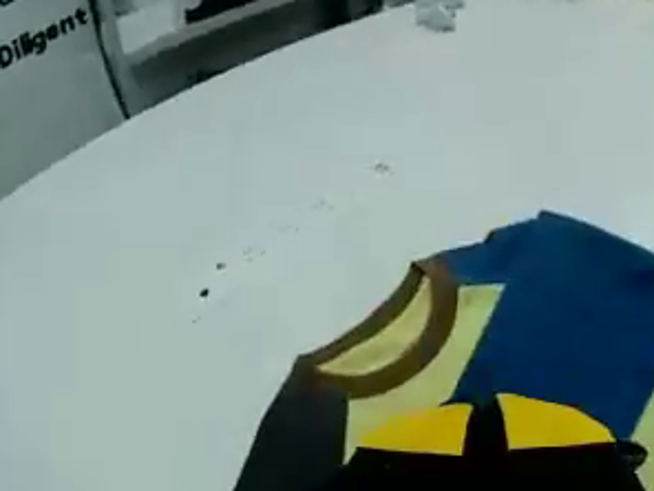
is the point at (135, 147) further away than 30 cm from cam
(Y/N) Y
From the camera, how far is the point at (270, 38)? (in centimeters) 248.3 cm
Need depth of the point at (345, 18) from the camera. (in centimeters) 270.2 cm
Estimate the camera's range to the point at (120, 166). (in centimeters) 68.9 cm
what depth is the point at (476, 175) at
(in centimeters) 44.5 cm
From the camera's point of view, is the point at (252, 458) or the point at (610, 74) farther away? the point at (610, 74)
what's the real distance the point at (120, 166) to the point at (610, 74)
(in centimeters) 76.5 cm
